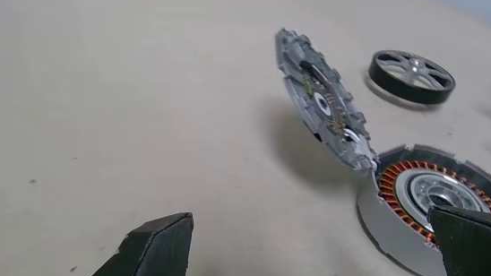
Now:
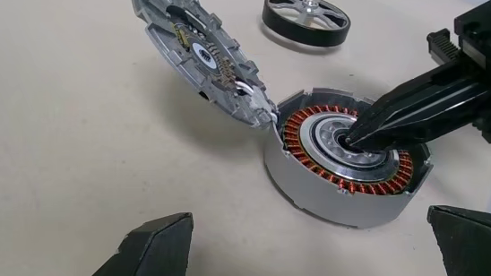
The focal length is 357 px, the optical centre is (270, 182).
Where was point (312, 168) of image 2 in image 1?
[403, 217]
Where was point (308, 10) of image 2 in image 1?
[414, 69]
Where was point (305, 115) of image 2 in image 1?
[403, 168]
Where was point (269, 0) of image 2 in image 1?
[377, 57]
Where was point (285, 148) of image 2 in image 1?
[380, 194]
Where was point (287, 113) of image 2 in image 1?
[386, 163]
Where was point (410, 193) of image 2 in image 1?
out of view
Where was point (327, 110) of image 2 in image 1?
[425, 167]
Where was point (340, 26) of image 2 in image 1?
[444, 86]
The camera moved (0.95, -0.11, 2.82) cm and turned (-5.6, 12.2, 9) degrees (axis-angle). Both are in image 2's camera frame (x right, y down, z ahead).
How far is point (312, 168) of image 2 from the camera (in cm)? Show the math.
Same point in image 1: (403, 217)
Lens distortion: small
With the camera's turn undone = (403, 217) rotated by (5.6, -12.2, -9) degrees = (323, 167)
Parallax in x = 323 - 312 = 11 px
Pixels from centre = 323 - 270 = 53 px
Depth = (focal length * move right - pixels from centre * move ahead) / parallax = (357 * 0.95 - 53 * 2.82) / 11 = (339.15 - 149.46) / 11 = 189.69 / 11 = 17.2 cm
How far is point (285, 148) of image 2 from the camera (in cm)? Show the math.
Same point in image 1: (380, 194)
Lens distortion: small
With the camera's turn undone = (380, 194) rotated by (5.6, -12.2, -9) degrees = (299, 148)
Parallax in x = 299 - 285 = 14 px
Pixels from centre = 299 - 270 = 29 px
Depth = (focal length * move right - pixels from centre * move ahead) / parallax = (357 * 0.95 - 29 * 2.82) / 14 = (339.15 - 81.78) / 14 = 257.37 / 14 = 18.4 cm
